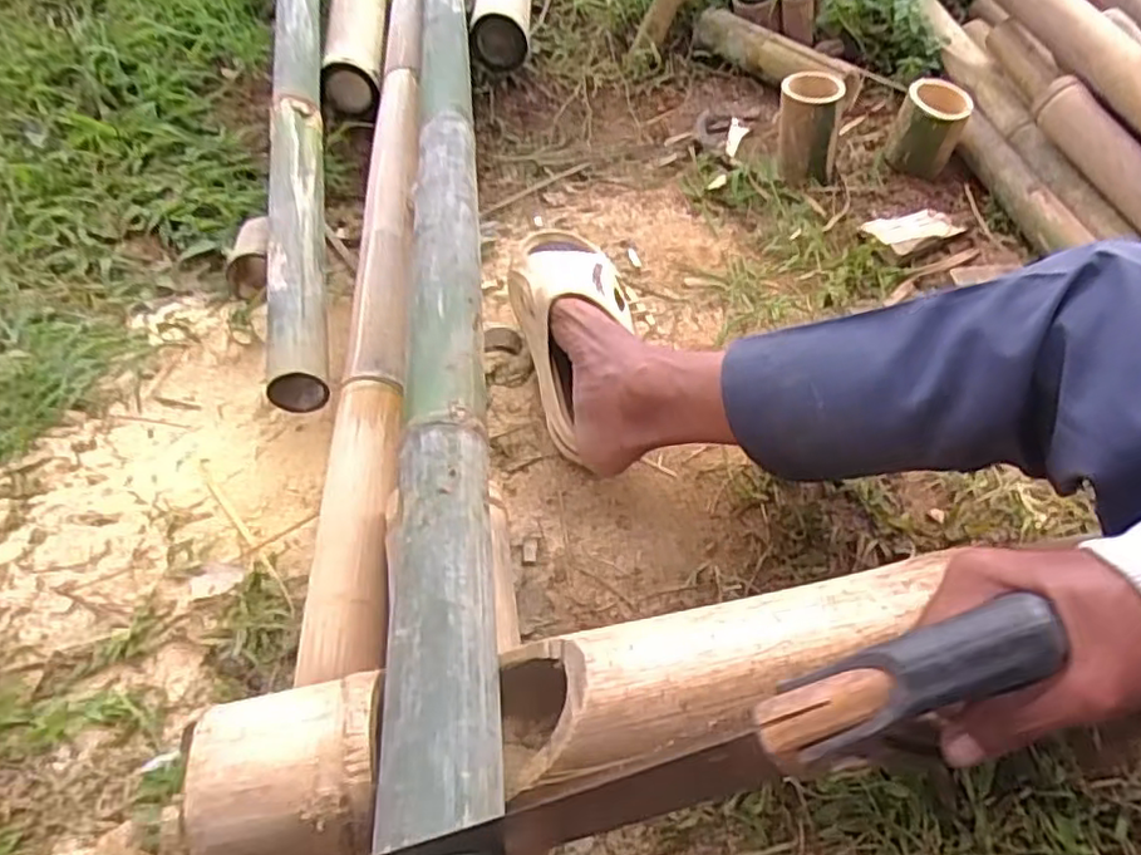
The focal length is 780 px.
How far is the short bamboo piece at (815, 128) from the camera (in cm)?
99.9
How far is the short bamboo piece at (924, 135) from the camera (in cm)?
102.2
